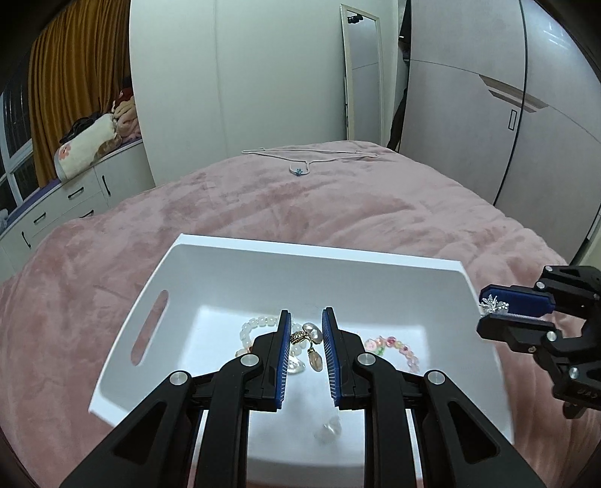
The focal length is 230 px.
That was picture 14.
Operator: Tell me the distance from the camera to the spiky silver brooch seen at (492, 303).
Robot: ~10.9 cm
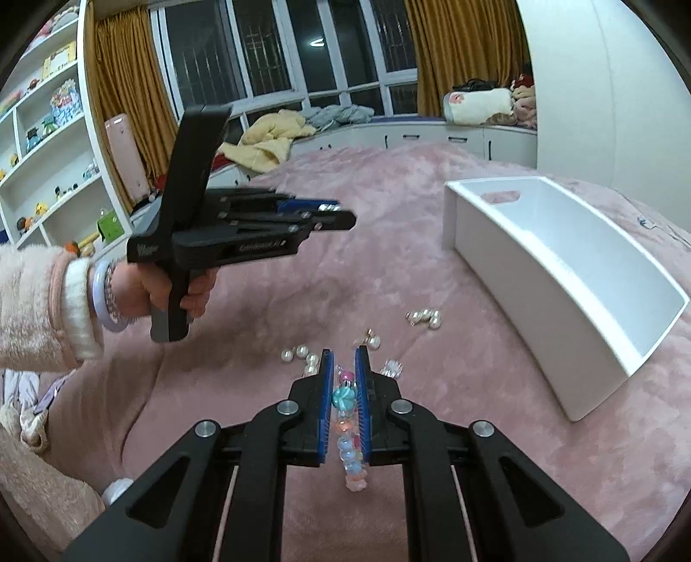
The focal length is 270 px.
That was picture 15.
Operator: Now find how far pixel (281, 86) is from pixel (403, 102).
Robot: ~118.7 cm
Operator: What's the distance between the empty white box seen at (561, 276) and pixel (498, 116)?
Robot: ~152.8 cm
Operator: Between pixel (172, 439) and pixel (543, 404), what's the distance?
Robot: ~35.1 cm
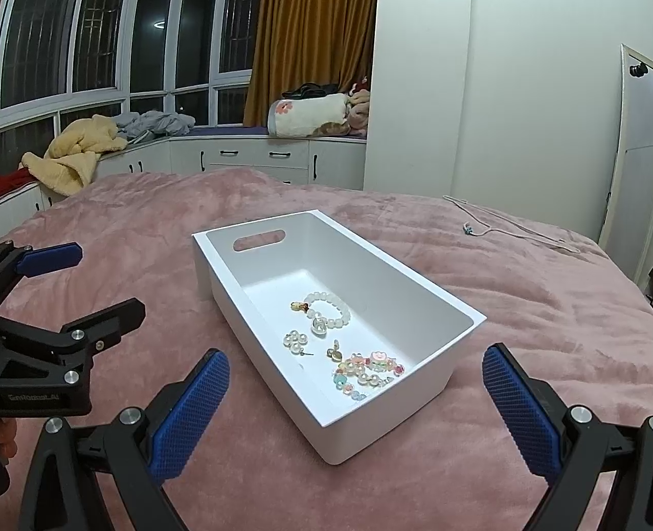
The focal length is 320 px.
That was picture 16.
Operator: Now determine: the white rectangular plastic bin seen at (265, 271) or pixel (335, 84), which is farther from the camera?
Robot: pixel (335, 84)
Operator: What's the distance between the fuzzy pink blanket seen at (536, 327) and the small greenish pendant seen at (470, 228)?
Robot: ~29.5 cm
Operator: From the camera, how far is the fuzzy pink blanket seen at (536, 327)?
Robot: ~34.9 cm
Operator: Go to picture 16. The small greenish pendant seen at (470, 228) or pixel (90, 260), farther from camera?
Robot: the small greenish pendant seen at (470, 228)
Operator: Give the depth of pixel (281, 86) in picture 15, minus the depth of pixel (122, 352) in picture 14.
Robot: 185.2 cm
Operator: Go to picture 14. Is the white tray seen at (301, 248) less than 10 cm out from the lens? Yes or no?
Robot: no
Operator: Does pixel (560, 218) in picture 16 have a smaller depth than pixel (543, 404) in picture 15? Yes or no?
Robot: no
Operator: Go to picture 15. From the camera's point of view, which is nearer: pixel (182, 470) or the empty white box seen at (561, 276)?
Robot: pixel (182, 470)
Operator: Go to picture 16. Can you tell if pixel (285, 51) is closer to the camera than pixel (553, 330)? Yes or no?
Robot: no
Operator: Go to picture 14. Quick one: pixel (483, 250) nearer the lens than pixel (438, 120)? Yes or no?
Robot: yes
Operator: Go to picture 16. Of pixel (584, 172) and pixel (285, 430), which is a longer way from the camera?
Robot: pixel (584, 172)
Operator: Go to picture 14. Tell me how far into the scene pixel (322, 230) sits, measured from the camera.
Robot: ~35.8 cm
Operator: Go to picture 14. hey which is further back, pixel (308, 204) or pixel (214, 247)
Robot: pixel (308, 204)
